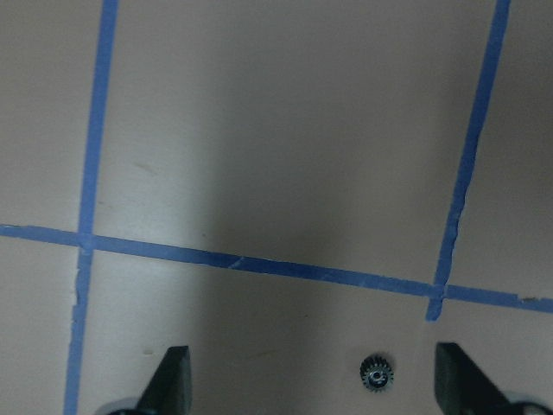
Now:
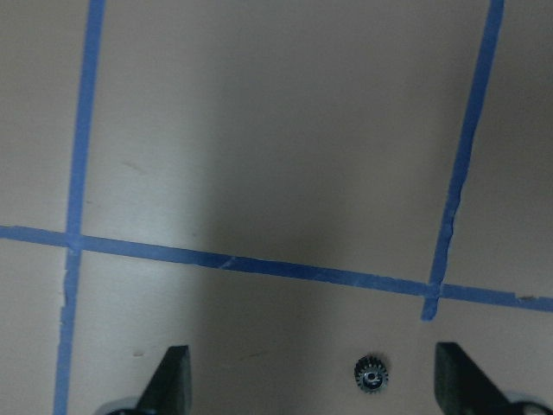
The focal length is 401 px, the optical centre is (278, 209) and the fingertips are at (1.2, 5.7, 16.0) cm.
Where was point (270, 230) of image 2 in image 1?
[278, 232]
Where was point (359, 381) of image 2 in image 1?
[365, 381]
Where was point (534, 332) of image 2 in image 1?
[535, 333]
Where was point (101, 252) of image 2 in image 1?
[113, 251]
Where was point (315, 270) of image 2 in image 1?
[322, 270]
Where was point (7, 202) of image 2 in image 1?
[20, 203]
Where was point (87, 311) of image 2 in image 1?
[98, 310]
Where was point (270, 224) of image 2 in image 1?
[279, 226]
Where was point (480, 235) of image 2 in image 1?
[483, 237]
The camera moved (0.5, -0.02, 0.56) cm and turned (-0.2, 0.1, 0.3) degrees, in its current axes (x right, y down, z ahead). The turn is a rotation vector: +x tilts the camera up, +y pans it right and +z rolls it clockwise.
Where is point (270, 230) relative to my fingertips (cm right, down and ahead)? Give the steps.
In image 1: (278, 232)
Lens distortion: small
Corrected for the turn = (278, 232) rotated by (0.2, -0.1, -0.3) degrees = (277, 231)
Shift in x = 277 − 270 = 7 px, too small to triangulate
Estimated depth ≈ 26.5 cm
Right of the camera = (x − centre x) × depth ÷ focal length = (270 − 278) × 26.5 ÷ 401 = -0.5 cm
Down from the camera = (y − centre y) × depth ÷ focal length = (230 − 209) × 26.5 ÷ 401 = 1.4 cm
From the fingertips = (right, down, depth) − fingertips = (-0.5, 1.4, 26.5) − (1.2, 5.7, 16.0) = (-1.7, -4.3, 10.5) cm
Between the fingers? no
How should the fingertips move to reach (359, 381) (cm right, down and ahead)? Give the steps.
In image 1: (365, 381)
Lens distortion: small
Corrected for the turn = (365, 381) rotated by (0.2, -0.1, -0.3) degrees = (365, 379)
Shift in x = 365 − 359 = 6 px, too small to triangulate
Estimated depth ≈ 27.3 cm
Right of the camera = (x − centre x) × depth ÷ focal length = (359 − 278) × 27.3 ÷ 401 = 5.5 cm
Down from the camera = (y − centre y) × depth ÷ focal length = (381 − 209) × 27.3 ÷ 401 = 11.7 cm
From the fingertips = (right, down, depth) − fingertips = (5.5, 11.7, 27.3) − (1.2, 5.7, 16.0) = (4.3, 6.0, 11.3) cm
Between the fingers? no
